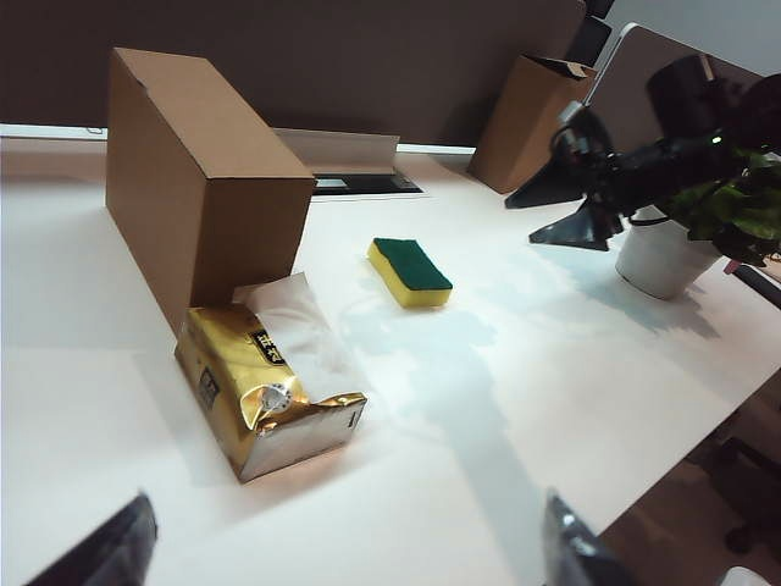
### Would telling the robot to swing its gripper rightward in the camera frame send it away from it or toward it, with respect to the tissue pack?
away from it

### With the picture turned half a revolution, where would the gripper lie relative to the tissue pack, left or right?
left

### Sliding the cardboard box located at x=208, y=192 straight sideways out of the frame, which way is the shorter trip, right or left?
left

